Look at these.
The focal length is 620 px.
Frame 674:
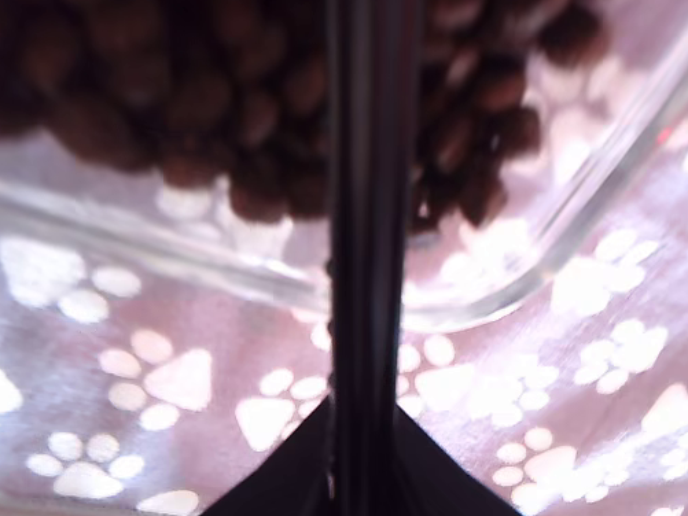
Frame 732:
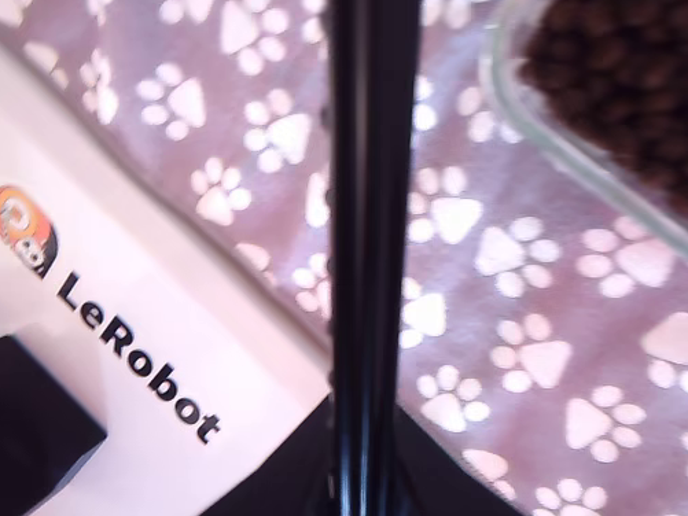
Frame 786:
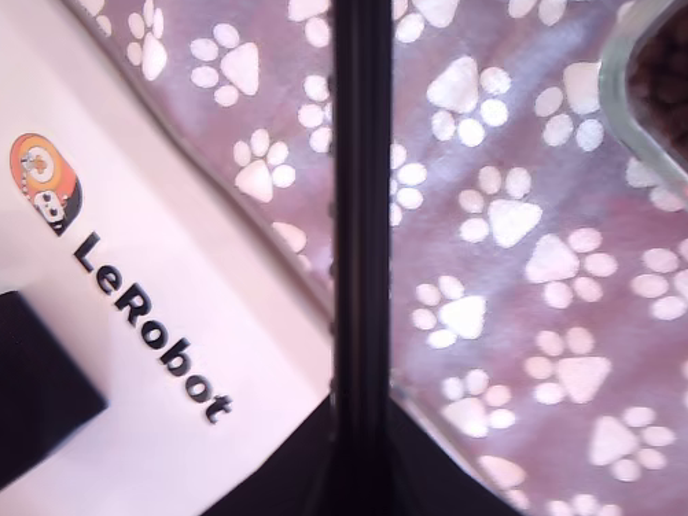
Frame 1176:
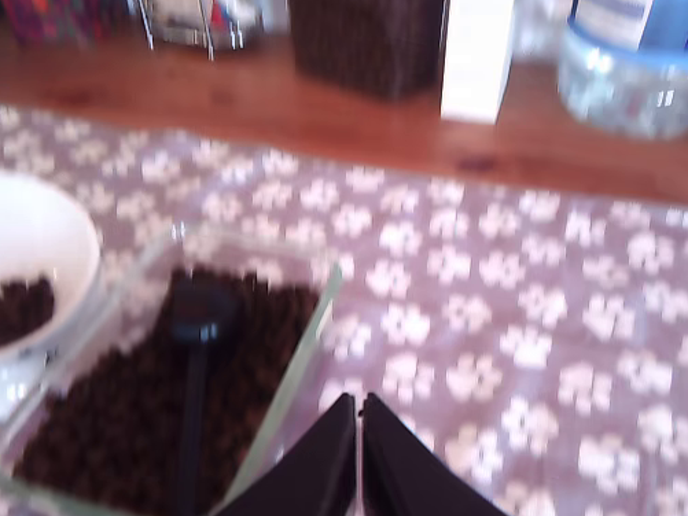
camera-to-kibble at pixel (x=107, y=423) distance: 0.30 m
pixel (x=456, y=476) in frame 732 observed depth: 0.09 m
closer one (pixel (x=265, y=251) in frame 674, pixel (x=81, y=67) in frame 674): pixel (x=81, y=67) in frame 674
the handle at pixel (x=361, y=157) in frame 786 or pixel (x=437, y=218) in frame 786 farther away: pixel (x=437, y=218) in frame 786
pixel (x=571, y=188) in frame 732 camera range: 0.23 m
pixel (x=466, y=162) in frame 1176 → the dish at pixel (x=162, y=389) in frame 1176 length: 0.34 m
